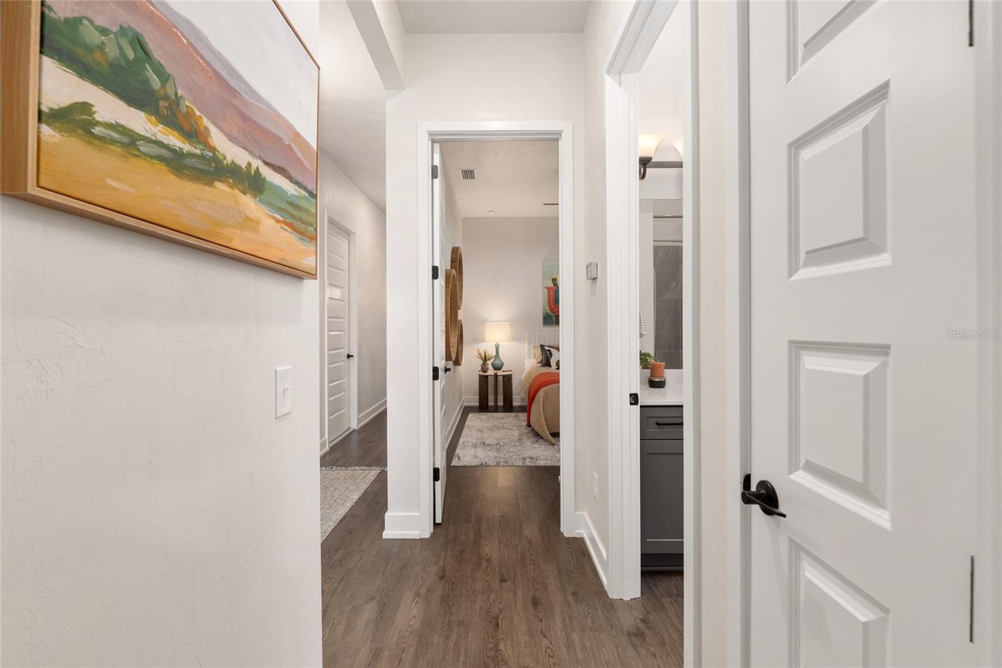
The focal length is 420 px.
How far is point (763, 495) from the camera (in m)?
0.728
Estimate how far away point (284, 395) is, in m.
0.994
